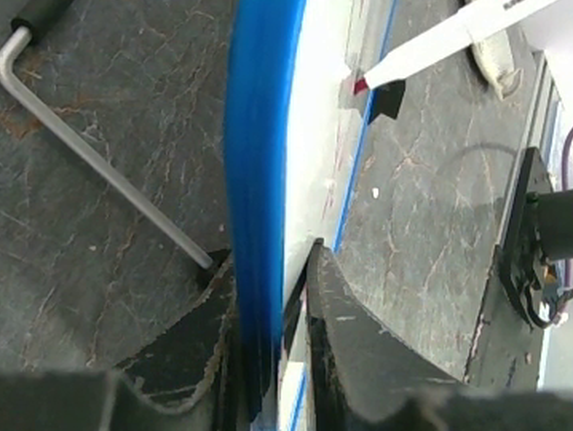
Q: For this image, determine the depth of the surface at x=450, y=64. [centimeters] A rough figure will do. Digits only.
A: 51
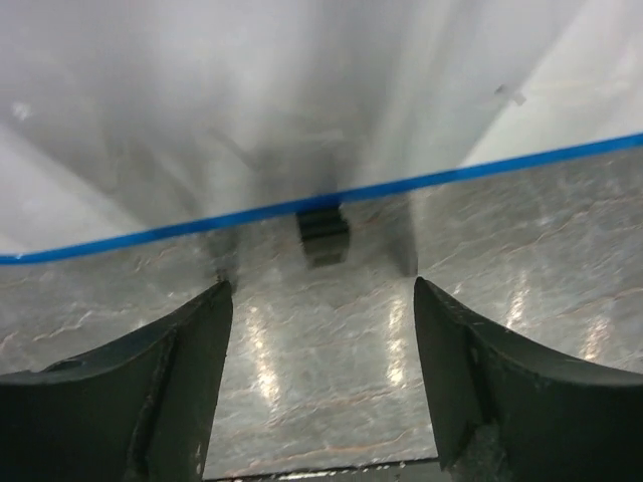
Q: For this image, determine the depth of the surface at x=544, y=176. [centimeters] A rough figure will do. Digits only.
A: 14
